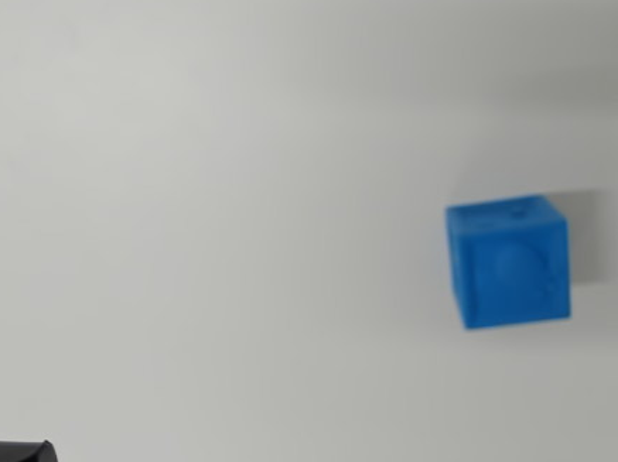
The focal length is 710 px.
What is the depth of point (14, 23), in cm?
37.5
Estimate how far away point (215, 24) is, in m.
0.374
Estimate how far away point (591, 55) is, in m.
0.376
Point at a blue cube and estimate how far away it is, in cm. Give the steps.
Location: (508, 245)
Endpoints: (453, 267), (568, 255)
Size in pixels = sqrt((568 - 453)^2 + (267 - 255)^2) = 116 px
True size: about 5.7 cm
Distance = focal length * true size / size in pixels = 710 * 5.7 / 116 = 34.9 cm
